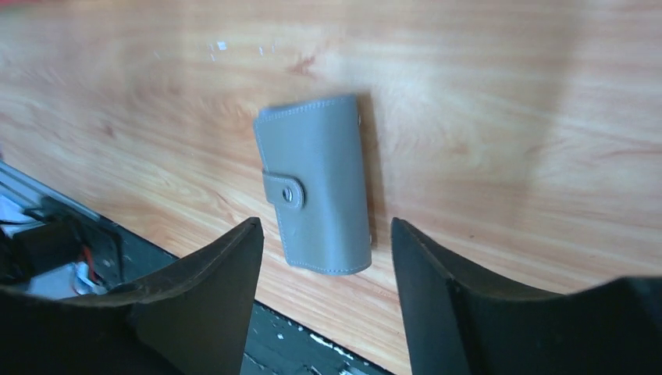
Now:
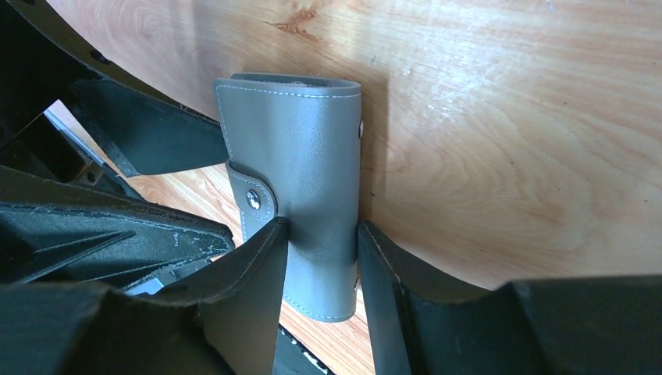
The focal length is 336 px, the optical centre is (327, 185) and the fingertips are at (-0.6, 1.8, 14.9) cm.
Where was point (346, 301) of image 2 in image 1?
[360, 255]
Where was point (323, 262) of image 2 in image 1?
[339, 220]
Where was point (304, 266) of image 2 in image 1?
[324, 229]
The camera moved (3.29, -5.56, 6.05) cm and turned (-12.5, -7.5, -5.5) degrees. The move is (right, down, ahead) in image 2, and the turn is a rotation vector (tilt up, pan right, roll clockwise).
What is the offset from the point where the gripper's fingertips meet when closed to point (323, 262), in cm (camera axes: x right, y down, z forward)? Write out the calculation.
In image 1: (339, 220)
Lens distortion: small
Without the rotation = (339, 220) rotated by (12.5, 7.5, 5.5) degrees = (384, 150)
Disparity in y = 150 - 262 = -112 px
Pixels from centre = 150 - 185 = -35 px
Depth = (focal length · move down - pixels from centre · move ahead) / disparity = (336 · (-5.56) - (-35) · 6.05) / (-112) = (-1868.16 - (-211.75)) / (-112) = -1656.41 / (-112) = 14.8 cm
Right of the camera = (x - centre x) · depth / focal length = (323 - 327) · 14.8 / 336 = -0.2 cm
Down from the camera = (y - centre y) · depth / focal length = (262 - 185) · 14.8 / 336 = 3.4 cm
Offset = (right, down, depth) - fingertips = (-0.2, 3.4, 14.8) - (-0.6, 1.8, 14.9) = (0.4, 1.6, -0.1) cm
Would the fingertips close on that exact spot? yes
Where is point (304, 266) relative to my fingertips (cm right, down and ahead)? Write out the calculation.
In image 1: (324, 229)
Lens distortion: small
Without the rotation = (324, 229) rotated by (12.5, 7.5, 5.5) degrees = (368, 157)
Disparity in y = 157 - 266 = -109 px
Pixels from centre = 157 - 185 = -28 px
Depth = (focal length · move down - pixels from centre · move ahead) / disparity = (336 · (-5.56) - (-28) · 6.05) / (-109) = (-1868.16 - (-169.4)) / (-109) = -1698.76 / (-109) = 15.6 cm
Right of the camera = (x - centre x) · depth / focal length = (304 - 327) · 15.6 / 336 = -1.1 cm
Down from the camera = (y - centre y) · depth / focal length = (266 - 185) · 15.6 / 336 = 3.8 cm
Offset = (right, down, depth) - fingertips = (-1.1, 3.8, 15.6) - (-0.6, 1.8, 14.9) = (-0.5, 2.0, 0.7) cm
Would the fingertips close on that exact spot? maybe
